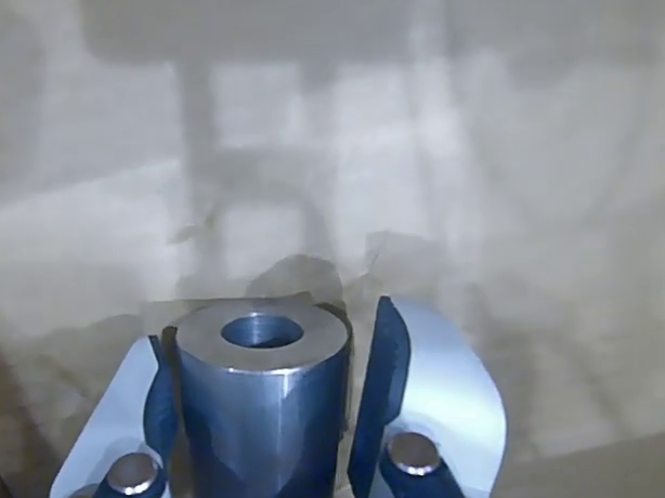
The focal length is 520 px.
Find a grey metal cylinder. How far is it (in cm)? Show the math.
Position in the image: (259, 438)
Endpoints: (185, 431), (344, 422)
Size in the image = √((344 - 185)² + (431 - 422)²) = 159 px
Actual size ≈ 3.5 cm
Distance from the camera = focal length · actual size / size in the image = 520 · 3.5 / 159 = 11.4 cm
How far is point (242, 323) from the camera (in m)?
0.12
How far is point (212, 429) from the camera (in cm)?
11.0
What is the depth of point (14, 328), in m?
0.14
